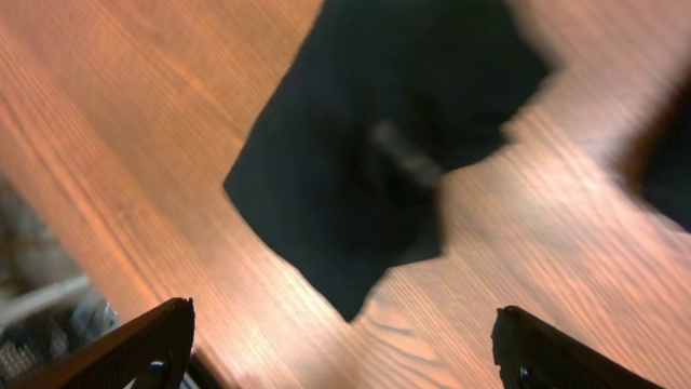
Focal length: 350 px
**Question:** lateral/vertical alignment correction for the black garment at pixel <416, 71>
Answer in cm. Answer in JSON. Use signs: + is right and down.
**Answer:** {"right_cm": 4.1, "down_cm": -4.7}

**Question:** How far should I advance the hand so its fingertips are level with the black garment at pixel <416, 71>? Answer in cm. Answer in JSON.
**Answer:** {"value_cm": 14.5}

